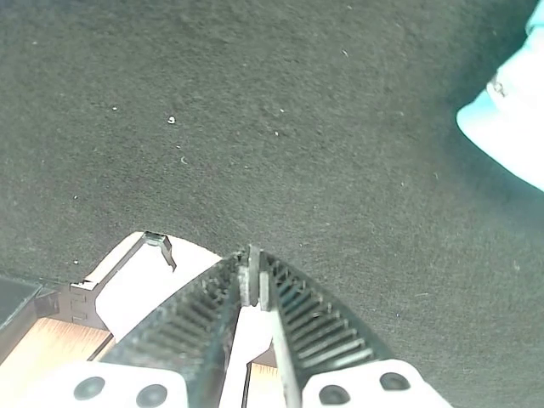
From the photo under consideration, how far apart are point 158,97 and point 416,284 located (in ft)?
0.594

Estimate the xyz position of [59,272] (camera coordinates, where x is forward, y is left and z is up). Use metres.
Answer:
(0.254, 0.136, -0.048)

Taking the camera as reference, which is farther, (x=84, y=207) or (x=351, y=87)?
(x=84, y=207)

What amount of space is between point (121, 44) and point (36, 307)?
7.19 inches

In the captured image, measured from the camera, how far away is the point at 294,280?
0.116 metres

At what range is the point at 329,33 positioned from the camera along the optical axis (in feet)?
0.563

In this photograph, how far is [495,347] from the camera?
0.251 m

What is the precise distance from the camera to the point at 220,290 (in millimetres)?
110

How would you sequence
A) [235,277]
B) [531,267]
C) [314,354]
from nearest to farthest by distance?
1. [314,354]
2. [235,277]
3. [531,267]

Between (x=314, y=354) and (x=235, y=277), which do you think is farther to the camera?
(x=235, y=277)

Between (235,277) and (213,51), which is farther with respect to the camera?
(213,51)

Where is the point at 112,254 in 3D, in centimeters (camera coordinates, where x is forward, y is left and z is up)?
(24.3, 9.7, -3.5)

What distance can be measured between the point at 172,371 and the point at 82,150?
16.5cm

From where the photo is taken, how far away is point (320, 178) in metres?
0.205

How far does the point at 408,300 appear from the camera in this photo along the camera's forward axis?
0.784ft

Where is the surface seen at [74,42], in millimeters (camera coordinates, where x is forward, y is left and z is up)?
(184, 92, 75)

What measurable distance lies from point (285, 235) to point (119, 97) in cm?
11.6

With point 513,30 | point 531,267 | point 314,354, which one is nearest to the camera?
point 314,354

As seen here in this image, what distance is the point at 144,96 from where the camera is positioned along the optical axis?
0.193 metres

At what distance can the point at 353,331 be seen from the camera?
3.68 inches

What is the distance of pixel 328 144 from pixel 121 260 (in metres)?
0.147

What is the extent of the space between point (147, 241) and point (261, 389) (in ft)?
0.447

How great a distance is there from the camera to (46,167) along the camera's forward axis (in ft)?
0.715
